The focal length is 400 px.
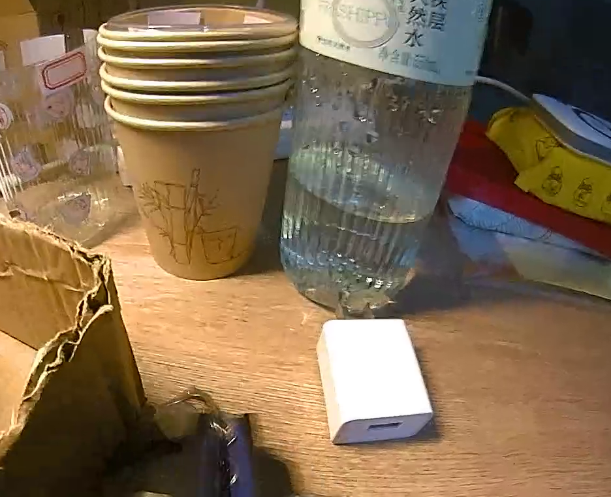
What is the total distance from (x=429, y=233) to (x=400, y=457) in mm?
141

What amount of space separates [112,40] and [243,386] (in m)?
0.132

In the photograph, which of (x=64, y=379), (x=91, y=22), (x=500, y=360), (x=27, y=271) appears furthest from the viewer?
(x=91, y=22)

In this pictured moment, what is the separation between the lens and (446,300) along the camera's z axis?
0.198 meters

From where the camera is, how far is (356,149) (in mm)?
132

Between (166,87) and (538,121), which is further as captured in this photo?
(538,121)

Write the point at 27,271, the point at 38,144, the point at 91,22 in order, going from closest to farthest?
the point at 27,271
the point at 38,144
the point at 91,22

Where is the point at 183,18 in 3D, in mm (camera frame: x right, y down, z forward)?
(-46, -102, 150)

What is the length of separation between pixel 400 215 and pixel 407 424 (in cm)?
7.4

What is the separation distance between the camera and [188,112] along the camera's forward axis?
0.393ft

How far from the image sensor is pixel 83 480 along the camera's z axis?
0.289ft

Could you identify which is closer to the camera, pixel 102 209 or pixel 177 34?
pixel 177 34

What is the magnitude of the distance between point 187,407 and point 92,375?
0.060 m

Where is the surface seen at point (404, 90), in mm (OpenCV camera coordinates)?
(31, -48, 113)

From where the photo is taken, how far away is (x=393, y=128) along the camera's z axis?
12.3 cm

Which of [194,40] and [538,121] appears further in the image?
[538,121]

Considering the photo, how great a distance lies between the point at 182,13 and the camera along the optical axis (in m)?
0.149

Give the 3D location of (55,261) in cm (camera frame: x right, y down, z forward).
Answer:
(-6.5, 0.1, 9.1)

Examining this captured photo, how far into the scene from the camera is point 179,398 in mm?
135

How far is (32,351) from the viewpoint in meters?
0.129

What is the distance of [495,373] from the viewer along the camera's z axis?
168 millimetres

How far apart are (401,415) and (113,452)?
9.6 cm

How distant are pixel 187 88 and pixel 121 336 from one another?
75 mm
